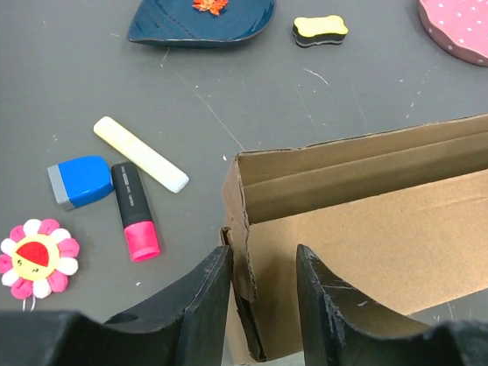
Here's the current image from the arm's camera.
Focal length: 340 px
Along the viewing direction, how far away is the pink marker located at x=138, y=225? 12.6 in
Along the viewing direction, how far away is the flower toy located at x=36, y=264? 11.5 in
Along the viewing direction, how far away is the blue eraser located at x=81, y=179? 12.9 in
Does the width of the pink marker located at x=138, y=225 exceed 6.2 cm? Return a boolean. false
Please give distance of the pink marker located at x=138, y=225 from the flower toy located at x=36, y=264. 3.6 in
